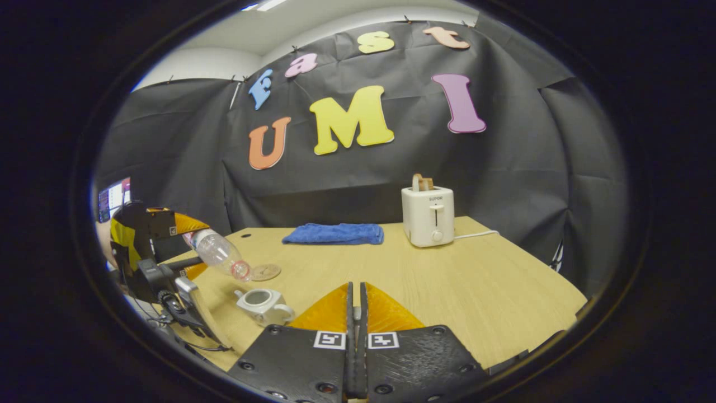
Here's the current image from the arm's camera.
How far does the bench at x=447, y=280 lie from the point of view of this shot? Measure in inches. The distance from the camera to the bench at x=447, y=280 is 11.1 in.
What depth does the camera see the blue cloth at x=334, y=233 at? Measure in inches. The estimated depth of the blue cloth at x=334, y=233 from the camera is 24.0 in.
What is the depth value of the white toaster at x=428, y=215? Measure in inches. The camera is separated from the white toaster at x=428, y=215 by 16.9 in.
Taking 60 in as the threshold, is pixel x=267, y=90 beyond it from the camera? No
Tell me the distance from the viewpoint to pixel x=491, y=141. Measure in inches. Looking through the camera, pixel x=491, y=141 is about 18.8 in away.
